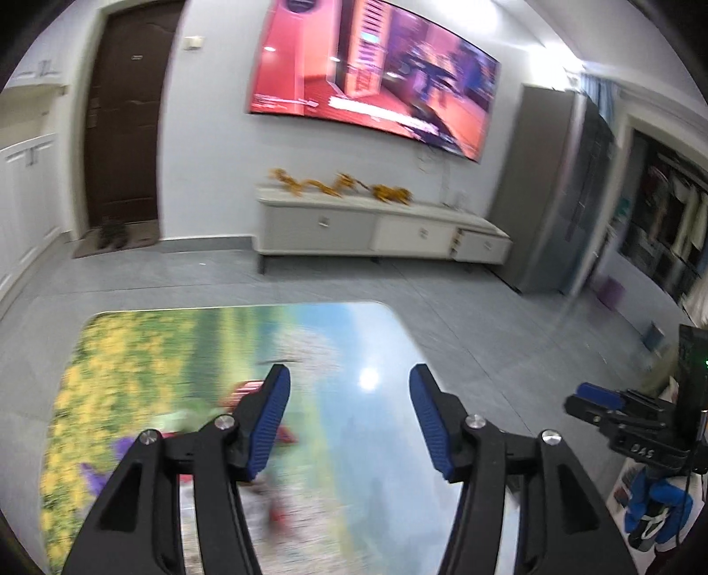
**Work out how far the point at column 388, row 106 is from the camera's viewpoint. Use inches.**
About 49.1 inches

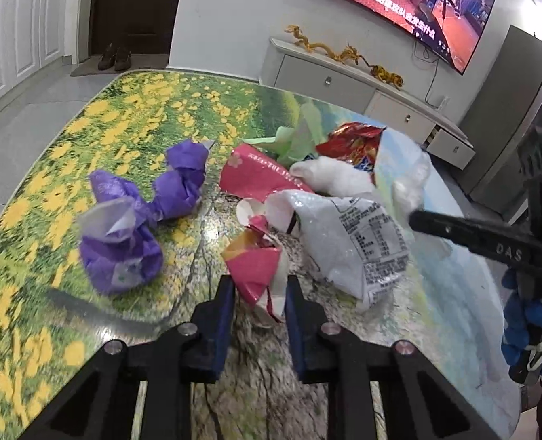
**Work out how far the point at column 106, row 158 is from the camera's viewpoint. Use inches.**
About 7.3 inches

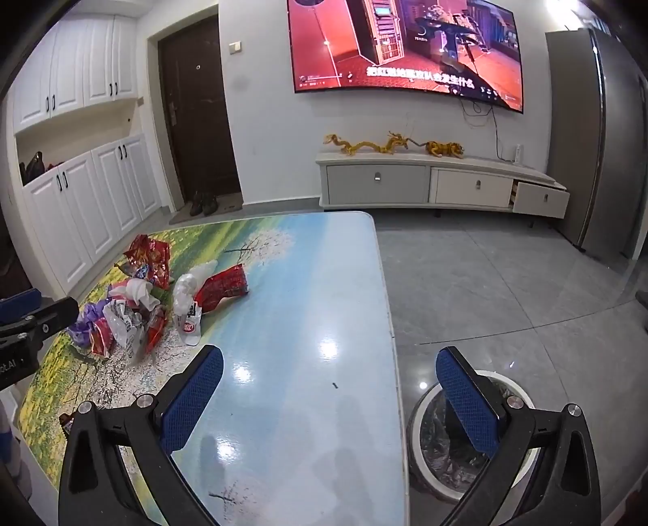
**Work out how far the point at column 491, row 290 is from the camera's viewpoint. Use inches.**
About 36.5 inches

